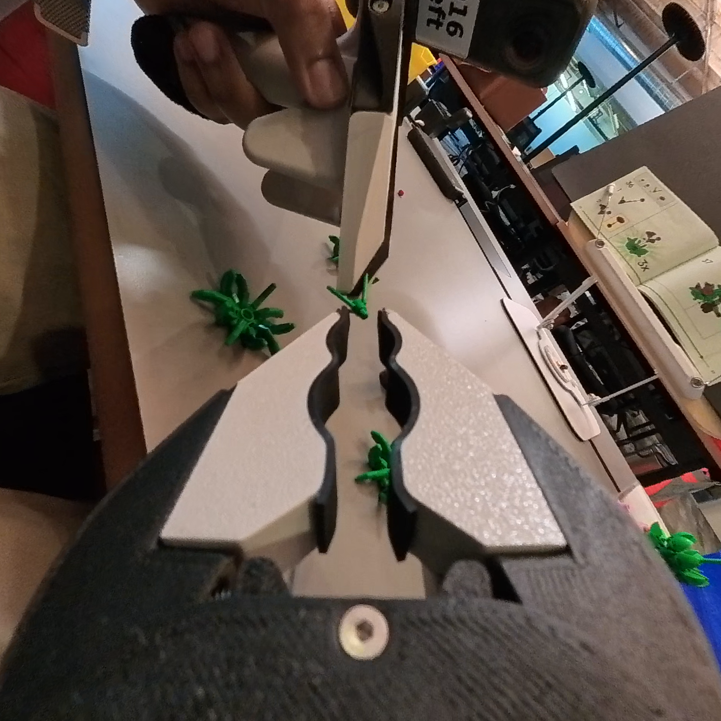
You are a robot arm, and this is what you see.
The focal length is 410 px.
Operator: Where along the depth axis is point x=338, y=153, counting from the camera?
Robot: It's about 15.3 centimeters away.
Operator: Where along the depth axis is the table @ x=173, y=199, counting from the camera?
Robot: It's about 19.4 centimeters away.
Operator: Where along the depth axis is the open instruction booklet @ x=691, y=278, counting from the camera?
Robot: It's about 46.0 centimeters away.
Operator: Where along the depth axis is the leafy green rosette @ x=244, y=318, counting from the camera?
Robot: It's about 18.2 centimeters away.
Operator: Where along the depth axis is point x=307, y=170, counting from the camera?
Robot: It's about 15.3 centimeters away.
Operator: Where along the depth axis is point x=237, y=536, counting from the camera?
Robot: It's about 6.5 centimeters away.
